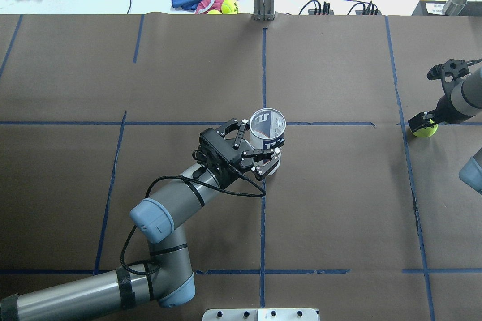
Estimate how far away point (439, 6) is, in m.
1.102
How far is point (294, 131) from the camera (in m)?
0.890
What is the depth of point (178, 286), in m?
0.608
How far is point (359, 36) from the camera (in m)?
1.015
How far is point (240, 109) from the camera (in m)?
0.914
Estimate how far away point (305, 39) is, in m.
1.004
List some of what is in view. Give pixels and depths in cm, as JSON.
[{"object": "spare tennis ball on desk", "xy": [228, 6], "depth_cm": 111.1}, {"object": "black power strip", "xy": [312, 8], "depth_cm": 114.8}, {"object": "aluminium frame post", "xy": [263, 10], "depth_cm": 99.2}, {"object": "blue cloth", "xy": [191, 5], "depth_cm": 117.4}, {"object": "pink cloth", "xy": [202, 5], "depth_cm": 116.8}, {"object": "small metal cup", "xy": [450, 6], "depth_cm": 107.8}]
